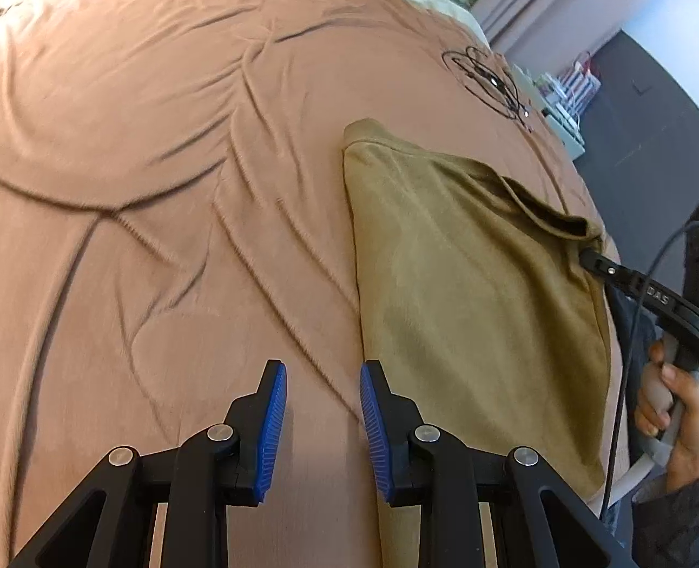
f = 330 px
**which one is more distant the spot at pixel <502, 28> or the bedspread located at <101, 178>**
the spot at pixel <502, 28>

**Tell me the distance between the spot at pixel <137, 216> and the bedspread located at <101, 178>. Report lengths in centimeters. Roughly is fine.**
4 centimetres

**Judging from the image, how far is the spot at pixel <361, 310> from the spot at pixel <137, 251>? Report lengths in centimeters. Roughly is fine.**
13 centimetres

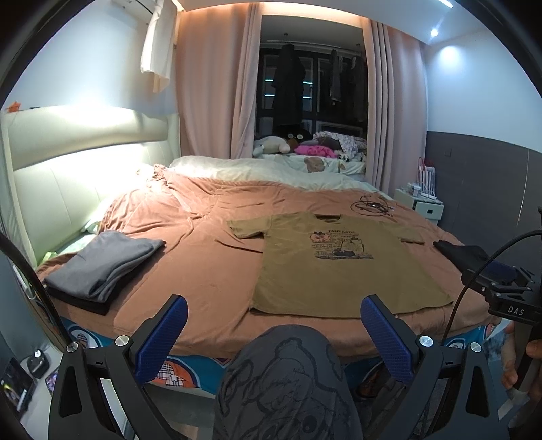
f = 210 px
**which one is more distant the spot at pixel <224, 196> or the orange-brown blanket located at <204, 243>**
the spot at pixel <224, 196>

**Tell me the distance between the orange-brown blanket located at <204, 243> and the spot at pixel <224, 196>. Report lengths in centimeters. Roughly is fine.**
54 centimetres

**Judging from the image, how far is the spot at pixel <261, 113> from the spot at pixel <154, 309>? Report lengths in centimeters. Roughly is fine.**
229 centimetres

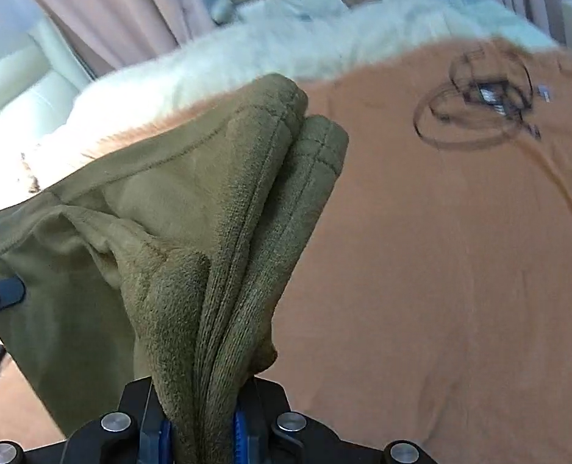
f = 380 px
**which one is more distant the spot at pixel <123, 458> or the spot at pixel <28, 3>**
the spot at pixel <28, 3>

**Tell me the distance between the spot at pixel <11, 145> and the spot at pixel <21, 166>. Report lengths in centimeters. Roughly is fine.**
11 centimetres

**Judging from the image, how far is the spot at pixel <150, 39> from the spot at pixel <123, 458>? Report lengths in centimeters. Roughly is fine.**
171 centimetres

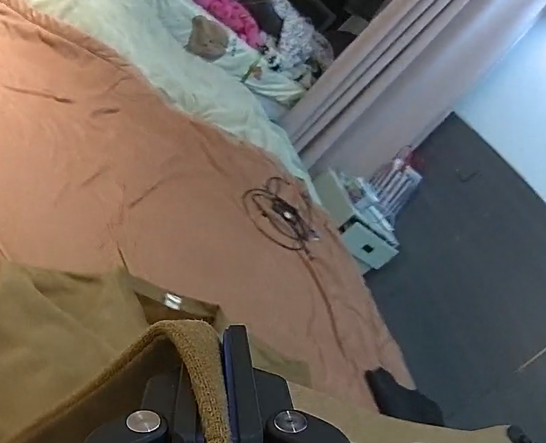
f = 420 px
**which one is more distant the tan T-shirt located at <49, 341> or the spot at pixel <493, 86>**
the spot at pixel <493, 86>

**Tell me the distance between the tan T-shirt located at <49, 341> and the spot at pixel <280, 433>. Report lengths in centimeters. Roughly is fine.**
40 centimetres

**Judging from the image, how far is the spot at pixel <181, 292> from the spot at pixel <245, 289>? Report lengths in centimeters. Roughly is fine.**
16 centimetres

